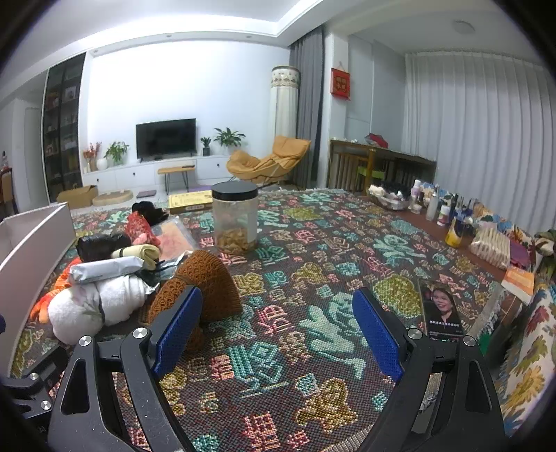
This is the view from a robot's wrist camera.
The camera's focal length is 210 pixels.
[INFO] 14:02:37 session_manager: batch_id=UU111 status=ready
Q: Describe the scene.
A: A bright room with a dark, multicoloured patterned floor has a pile of soft-looking items on the left and a row of bottles and other clutter along the right. At the back are a low white cabinet with a dark screen and plants, a reclined chair, and tall curtains. Black gripper parts are visible in the foreground.
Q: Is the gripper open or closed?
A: The gripper is open.
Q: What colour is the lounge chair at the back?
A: Tan or light brown
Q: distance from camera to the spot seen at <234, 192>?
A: About 0.35 m.
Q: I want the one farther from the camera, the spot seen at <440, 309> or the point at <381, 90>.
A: The point at <381, 90>.
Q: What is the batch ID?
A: The batch ID is UU111.
